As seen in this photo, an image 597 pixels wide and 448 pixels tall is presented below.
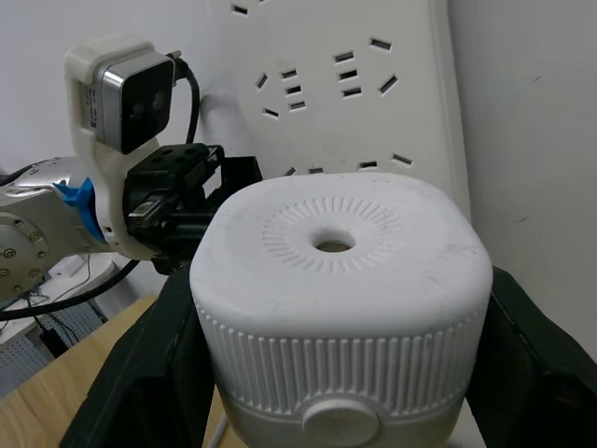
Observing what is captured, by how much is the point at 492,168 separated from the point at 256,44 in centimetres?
11.3

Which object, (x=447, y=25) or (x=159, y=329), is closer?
(x=159, y=329)

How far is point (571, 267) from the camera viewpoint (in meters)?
0.156

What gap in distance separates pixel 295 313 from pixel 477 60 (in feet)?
0.417

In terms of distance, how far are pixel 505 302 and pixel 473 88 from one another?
0.103 metres

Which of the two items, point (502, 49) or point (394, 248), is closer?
point (394, 248)

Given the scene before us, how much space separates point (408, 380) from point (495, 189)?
0.125m

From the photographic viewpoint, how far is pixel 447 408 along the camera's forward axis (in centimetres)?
6.8

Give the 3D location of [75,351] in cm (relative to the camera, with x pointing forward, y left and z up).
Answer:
(52.6, 32.6, -18.2)

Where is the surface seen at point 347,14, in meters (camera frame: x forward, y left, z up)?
(0.129, -0.017, 0.076)

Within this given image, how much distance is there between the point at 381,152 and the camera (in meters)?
0.154

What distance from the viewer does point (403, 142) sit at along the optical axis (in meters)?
0.147

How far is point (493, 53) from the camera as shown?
13.1 centimetres

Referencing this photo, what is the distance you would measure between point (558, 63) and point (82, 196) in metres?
0.218

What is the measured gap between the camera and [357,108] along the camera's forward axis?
14.8 centimetres

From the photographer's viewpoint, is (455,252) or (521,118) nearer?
(455,252)

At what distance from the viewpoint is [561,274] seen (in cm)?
16.1

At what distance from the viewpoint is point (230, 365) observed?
0.065m

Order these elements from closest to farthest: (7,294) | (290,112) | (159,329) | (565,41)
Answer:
1. (159,329)
2. (565,41)
3. (290,112)
4. (7,294)

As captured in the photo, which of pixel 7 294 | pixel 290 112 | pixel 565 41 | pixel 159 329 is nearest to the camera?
pixel 159 329

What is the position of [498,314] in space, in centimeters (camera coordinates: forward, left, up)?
(6.8, -3.7, -1.6)

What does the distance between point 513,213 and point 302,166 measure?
0.098 meters

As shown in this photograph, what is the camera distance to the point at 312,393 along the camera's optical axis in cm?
6.3
